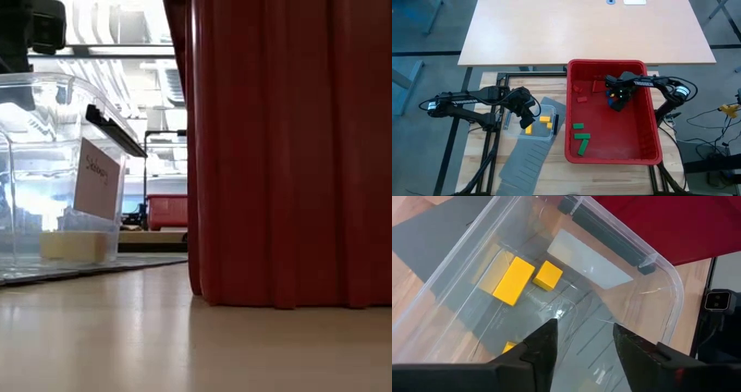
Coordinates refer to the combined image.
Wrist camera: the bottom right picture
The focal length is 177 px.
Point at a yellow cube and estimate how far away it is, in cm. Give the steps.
Position in the image: (548, 276)
Endpoints: (541, 287), (554, 265)
Size in pixels = √((554 − 541)² + (287 − 265)²) = 26 px
Physical size ≈ 4.0 cm
Depth = focal length × physical size / size in pixels = 177 × 4.0 / 26 = 27.2 cm
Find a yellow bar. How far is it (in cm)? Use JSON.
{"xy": [513, 280], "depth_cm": 23.2}
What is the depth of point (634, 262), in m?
0.19
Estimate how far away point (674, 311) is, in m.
0.18
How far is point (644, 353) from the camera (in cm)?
6.9
